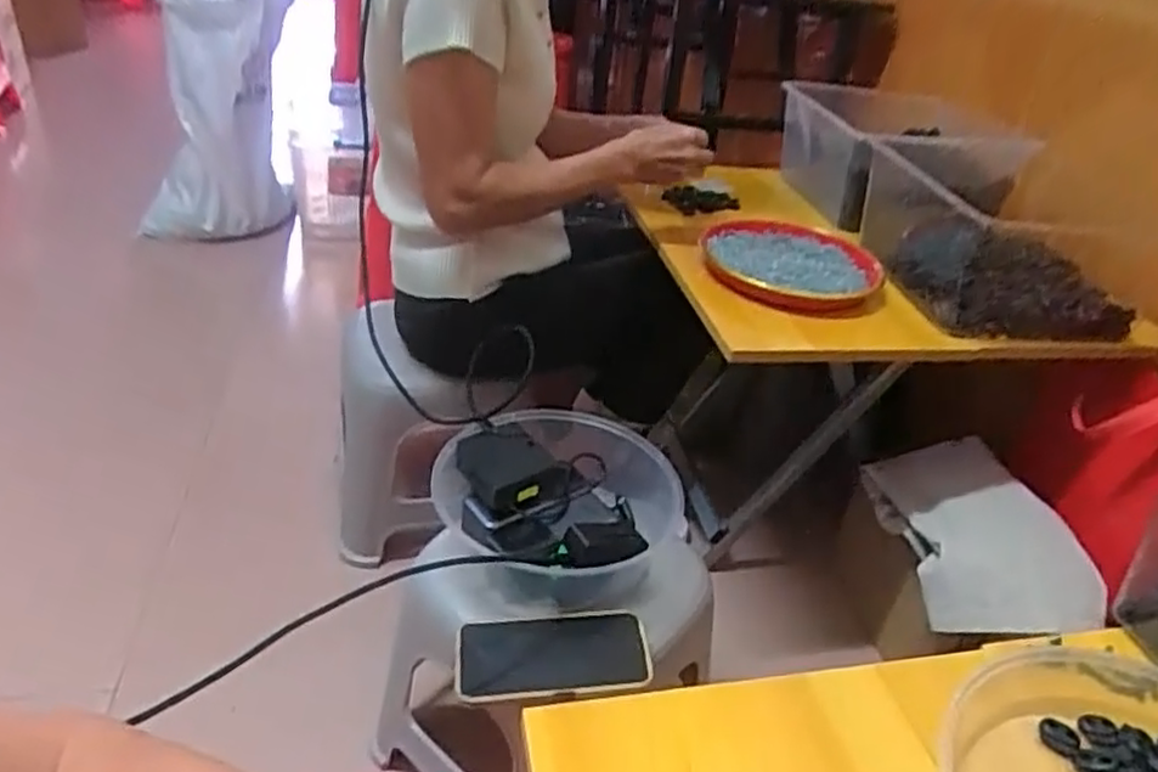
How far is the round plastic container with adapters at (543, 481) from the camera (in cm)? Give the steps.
Opposite edges: (429, 494), (675, 472)
Physical size ~ 24.8 cm
Size in pixels = sqrt((675 - 429)**2 + (494 - 472)**2) = 247 px
Focal length ~ 800 px
Depth = focal length * physical size / size in pixels = 800 * 24.8 / 247 = 80.3 cm
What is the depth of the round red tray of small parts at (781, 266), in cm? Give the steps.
Opposite edges: (700, 244), (883, 286)
Physical size ~ 23.1 cm
Size in pixels = sqrt((883 - 700)**2 + (286 - 244)**2) = 188 px
Depth = focal length * physical size / size in pixels = 800 * 23.1 / 188 = 98.3 cm
